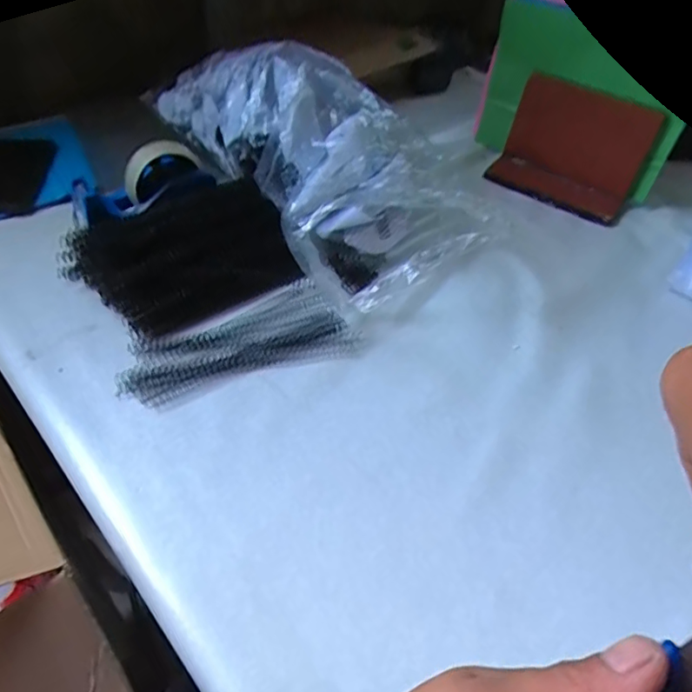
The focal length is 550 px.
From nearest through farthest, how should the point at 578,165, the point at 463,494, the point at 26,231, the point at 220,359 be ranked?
the point at 463,494
the point at 220,359
the point at 26,231
the point at 578,165

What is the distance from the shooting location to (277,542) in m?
0.416

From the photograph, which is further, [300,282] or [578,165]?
[578,165]

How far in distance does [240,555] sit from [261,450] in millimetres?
92

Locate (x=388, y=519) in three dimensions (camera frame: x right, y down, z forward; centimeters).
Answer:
(3.3, 13.7, 43.1)

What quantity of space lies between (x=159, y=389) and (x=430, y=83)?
846mm

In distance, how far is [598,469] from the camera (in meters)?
0.479

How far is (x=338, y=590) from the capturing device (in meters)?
0.392

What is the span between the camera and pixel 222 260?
572mm

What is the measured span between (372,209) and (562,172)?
381mm

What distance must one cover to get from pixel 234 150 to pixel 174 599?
1.738 ft

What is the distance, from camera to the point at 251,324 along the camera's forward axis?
0.567m

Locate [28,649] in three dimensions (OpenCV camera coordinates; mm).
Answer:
(-274, 262, 471)

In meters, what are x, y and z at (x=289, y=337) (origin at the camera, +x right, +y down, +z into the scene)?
(-0.059, -0.009, 0.567)

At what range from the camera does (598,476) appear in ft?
1.553

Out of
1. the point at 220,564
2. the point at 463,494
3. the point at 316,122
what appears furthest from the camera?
the point at 316,122

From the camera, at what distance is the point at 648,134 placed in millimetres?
742

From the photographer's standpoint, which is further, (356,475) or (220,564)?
(356,475)

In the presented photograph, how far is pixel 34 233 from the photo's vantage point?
70.2 cm

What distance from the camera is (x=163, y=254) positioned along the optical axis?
54.6 cm

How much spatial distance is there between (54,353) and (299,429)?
0.874 feet

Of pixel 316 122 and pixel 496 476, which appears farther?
pixel 316 122

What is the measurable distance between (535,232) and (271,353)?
0.413 metres
